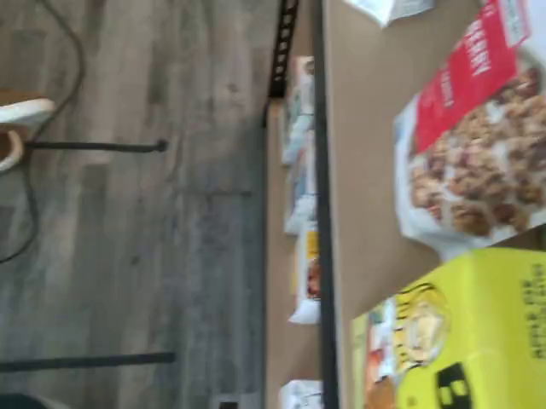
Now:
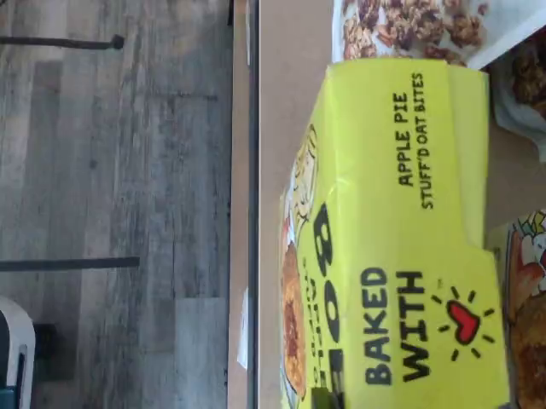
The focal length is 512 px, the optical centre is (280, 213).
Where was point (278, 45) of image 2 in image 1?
[347, 184]
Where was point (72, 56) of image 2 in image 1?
[117, 159]
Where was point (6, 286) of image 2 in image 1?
[46, 383]
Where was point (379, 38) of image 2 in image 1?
[447, 188]
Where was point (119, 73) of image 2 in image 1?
[161, 174]
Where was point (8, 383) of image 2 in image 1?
out of view
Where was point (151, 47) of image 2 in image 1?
[191, 150]
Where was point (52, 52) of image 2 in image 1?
[99, 156]
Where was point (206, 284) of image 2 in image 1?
[241, 379]
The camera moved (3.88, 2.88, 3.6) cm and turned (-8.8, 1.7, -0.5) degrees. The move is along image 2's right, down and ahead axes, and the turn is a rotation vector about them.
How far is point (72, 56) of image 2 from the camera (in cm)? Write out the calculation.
Same point in image 1: (117, 159)
Lens distortion: small
Corrected for the turn = (117, 159) rotated by (8.8, -1.7, 0.5) degrees = (96, 75)
Shift in x = 96 - 72 = 24 px
Pixels from centre = 96 - 280 = -184 px
Depth = (focal length · move right - pixels from centre · move ahead) / shift = (512 · 3.88 - (-184) · 3.6) / 24 = (1986.56 - (-662.4)) / 24 = 2648.96 / 24 = 110.4 cm
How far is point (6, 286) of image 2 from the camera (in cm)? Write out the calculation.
Same point in image 1: (46, 383)
Lens distortion: small
Corrected for the turn = (46, 383) rotated by (8.8, -1.7, 0.5) degrees = (36, 299)
Shift in x = 36 - 6 = 30 px
Pixels from centre = 36 - 280 = -244 px
Depth = (focal length · move right - pixels from centre · move ahead) / shift = (512 · 3.88 - (-244) · 3.6) / 30 = (1986.56 - (-878.4)) / 30 = 2864.96 / 30 = 95.5 cm
